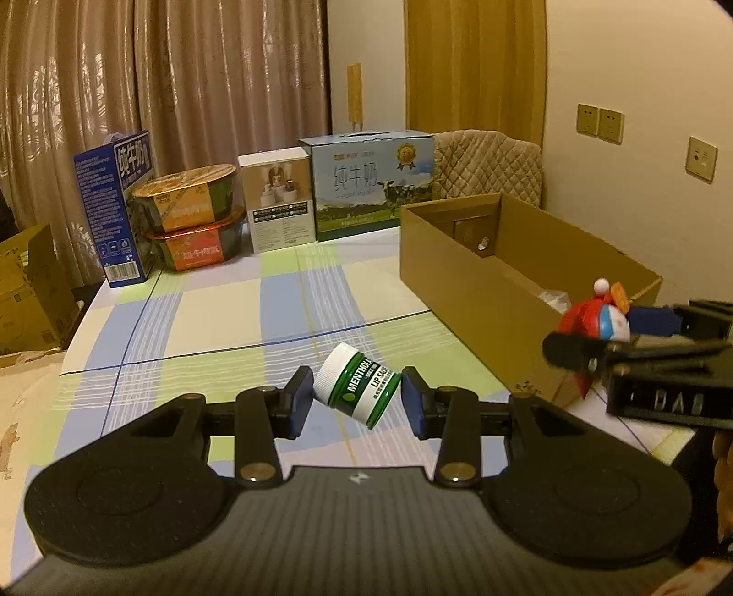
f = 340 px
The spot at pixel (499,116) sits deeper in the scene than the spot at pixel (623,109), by 23.3 cm.
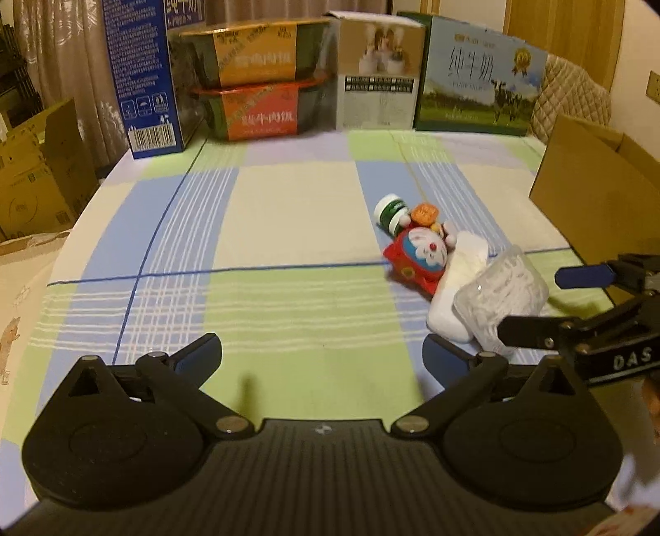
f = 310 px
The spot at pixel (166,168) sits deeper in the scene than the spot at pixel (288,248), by 9.7 cm.
